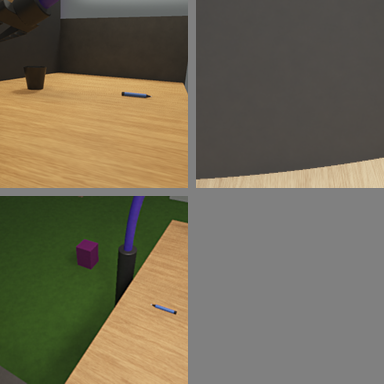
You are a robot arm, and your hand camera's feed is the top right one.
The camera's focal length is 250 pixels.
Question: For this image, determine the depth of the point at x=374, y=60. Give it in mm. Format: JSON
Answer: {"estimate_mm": 221}

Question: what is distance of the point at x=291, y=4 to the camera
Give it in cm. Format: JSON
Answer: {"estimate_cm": 19.3}

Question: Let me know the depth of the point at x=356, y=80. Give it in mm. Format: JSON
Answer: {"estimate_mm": 236}

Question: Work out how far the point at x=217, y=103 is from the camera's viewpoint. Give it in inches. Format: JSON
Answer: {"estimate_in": 10.1}

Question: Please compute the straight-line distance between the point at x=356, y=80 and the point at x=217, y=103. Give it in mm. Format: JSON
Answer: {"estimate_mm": 146}

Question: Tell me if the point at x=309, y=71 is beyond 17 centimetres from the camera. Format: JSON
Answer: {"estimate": true}

